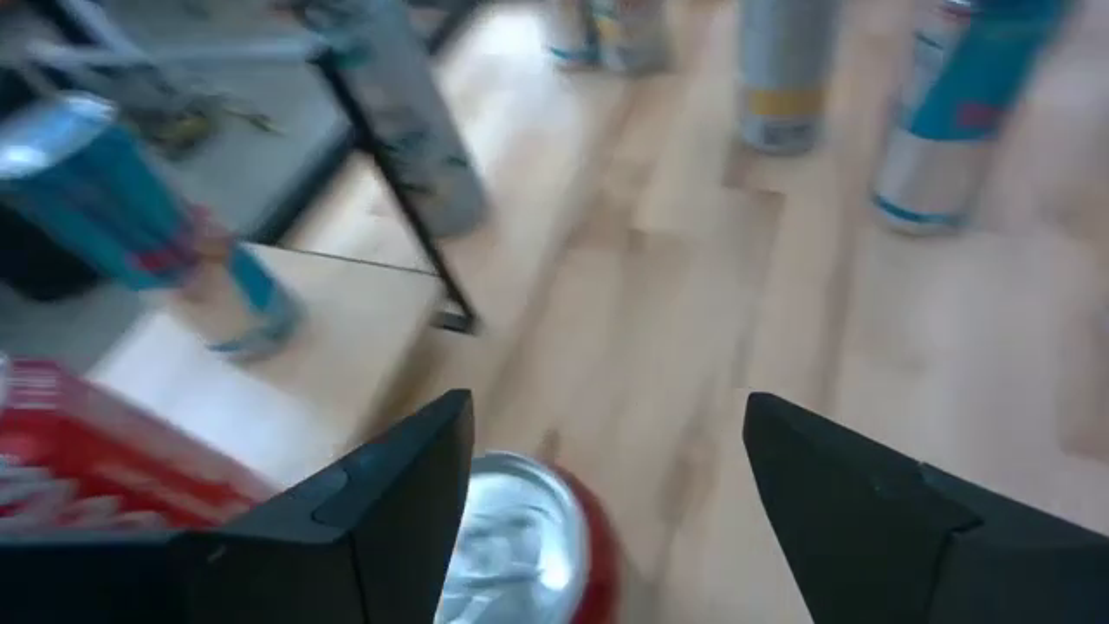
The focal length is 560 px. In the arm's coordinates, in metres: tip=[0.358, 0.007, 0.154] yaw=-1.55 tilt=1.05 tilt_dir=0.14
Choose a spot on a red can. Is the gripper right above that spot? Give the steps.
Red can: pixel (101, 468)
Where the gripper would land: (663, 605)
Gap right in the picture ≈ -0.158 m
Gap up in the picture ≈ 0.017 m
Picture right, in the arm's axes = (cos(yaw), sin(yaw)) = (cos(-1.55), sin(-1.55)) = (0.021, -1.000)
Picture up, in the arm's axes = (-sin(yaw), cos(yaw)) = (1.000, 0.021)
Move = gap right × picture right + gap up × picture up = -0.158 × (0.021, -1.000) + 0.017 × (1.000, 0.021) = (0.014, 0.158) m
Target = tip + move = (0.358, 0.007) + (0.014, 0.158) = (0.372, 0.165) m
Length of the move = √(0.014² + 0.158²) = 0.159 m
Lined up (within 0.02 m)? 0.159 ≥ 0.02, so no
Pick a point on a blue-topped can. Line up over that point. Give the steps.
Blue-topped can: pixel (979, 37)
Where the gripper would land: (663, 605)
Gap right in the picture ≈ 0.155 m
Gap up in the picture ≈ 0.173 m
Picture right, in the arm's axes = (cos(yaw), sin(yaw)) = (cos(-1.55), sin(-1.55)) = (0.021, -1.000)
Picture up, in the arm's axes = (-sin(yaw), cos(yaw)) = (1.000, 0.021)
Move = gap right × picture right + gap up × picture up = 0.155 × (0.021, -1.000) + 0.173 × (1.000, 0.021) = (0.176, -0.151) m
Target = tip + move = (0.358, 0.007) + (0.176, -0.151) = (0.534, -0.144) m
Length of the move = √(0.176² + (-0.151)²) = 0.232 m
Lined up before the move (within 0.02 m)? 0.232 ≥ 0.02, so no
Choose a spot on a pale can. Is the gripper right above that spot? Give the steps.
Pale can: pixel (787, 26)
Where the gripper would land: (663, 605)
Gap right in the picture ≈ 0.105 m
Gap up in the picture ≈ 0.261 m
Picture right, in the arm's axes = (cos(yaw), sin(yaw)) = (cos(-1.55), sin(-1.55)) = (0.021, -1.000)
Picture up, in the arm's axes = (-sin(yaw), cos(yaw)) = (1.000, 0.021)
Move = gap right × picture right + gap up × picture up = 0.105 × (0.021, -1.000) + 0.261 × (1.000, 0.021) = (0.263, -0.100) m
Target = tip + move = (0.358, 0.007) + (0.263, -0.100) = (0.621, -0.093) m
Length of the move = √(0.263² + (-0.100)²) = 0.281 m
Lined up (within 0.02 m)? 0.281 ≥ 0.02, so no
